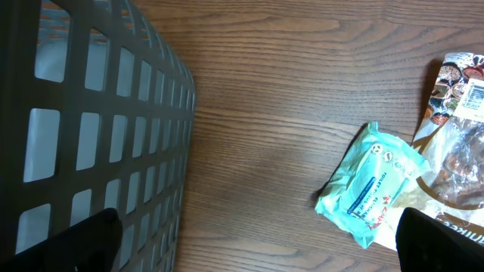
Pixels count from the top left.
Q: Guess the length of the pale green soft pack. Reply in plain English.
A: Probably 118 mm.
Q: Depth check: which is nearer the camera, the grey gridded basket or the pale green soft pack? Reply in plain English.
A: The closer one is the grey gridded basket.
